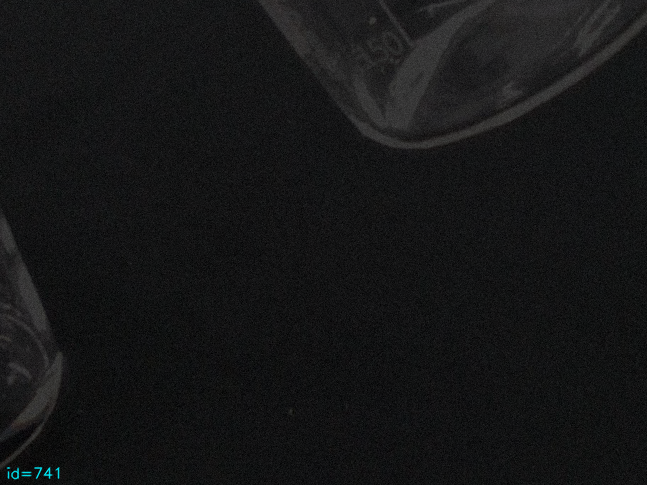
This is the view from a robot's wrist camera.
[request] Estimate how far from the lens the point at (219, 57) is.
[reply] 38 centimeters
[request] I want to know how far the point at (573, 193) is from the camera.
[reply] 30 centimeters
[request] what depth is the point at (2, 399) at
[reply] 23 centimeters
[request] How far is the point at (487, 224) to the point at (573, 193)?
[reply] 4 centimeters
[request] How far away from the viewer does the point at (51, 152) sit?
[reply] 33 centimeters
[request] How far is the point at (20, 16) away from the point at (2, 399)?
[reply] 24 centimeters
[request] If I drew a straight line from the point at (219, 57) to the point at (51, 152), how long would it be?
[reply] 9 centimeters
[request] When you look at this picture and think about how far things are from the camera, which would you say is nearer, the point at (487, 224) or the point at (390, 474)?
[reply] the point at (390, 474)
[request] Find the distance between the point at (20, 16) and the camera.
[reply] 41 centimeters
